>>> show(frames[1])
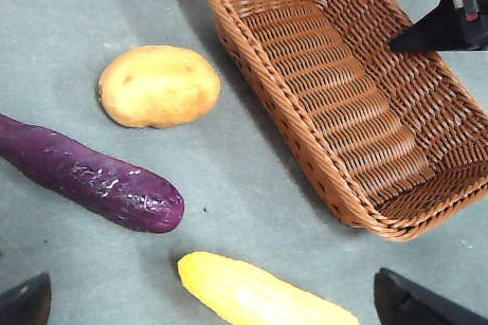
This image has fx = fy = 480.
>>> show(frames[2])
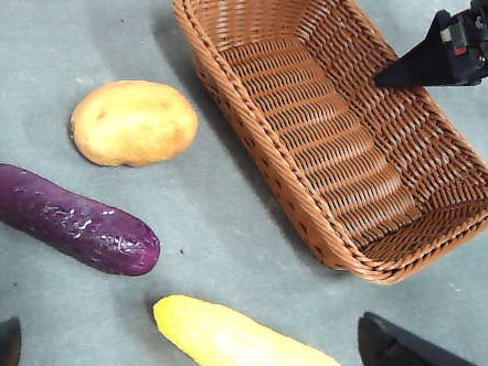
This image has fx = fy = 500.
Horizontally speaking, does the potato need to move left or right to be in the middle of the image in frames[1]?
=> Right
